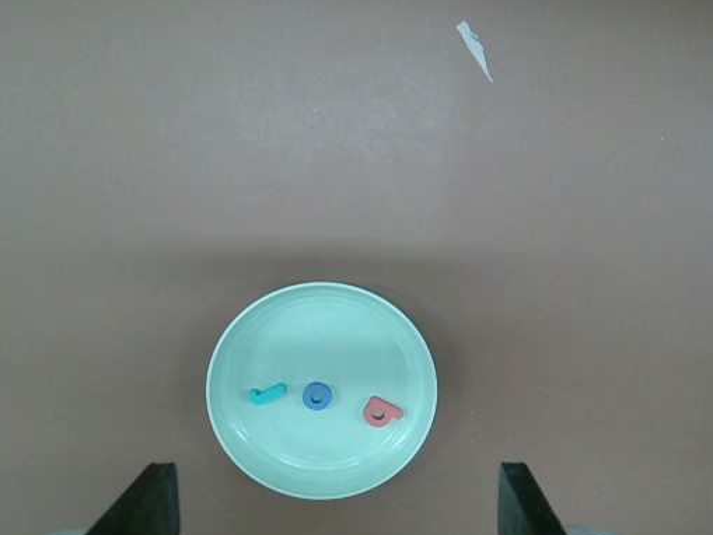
**Point to the teal hooked letter, then give the depth in millimeters. Don't guess: give "n/a" if it isn't shown.**
x=265, y=395, 480 mm

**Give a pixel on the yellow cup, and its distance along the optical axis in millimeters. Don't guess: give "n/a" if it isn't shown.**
n/a

**Can the camera see the salmon-red letter right now? (yes/no)**
Yes.

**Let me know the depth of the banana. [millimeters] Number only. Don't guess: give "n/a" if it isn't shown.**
n/a

**How far does the spot at x=272, y=499 lie from the point of view of this shot? [millimeters] Number only.**
510

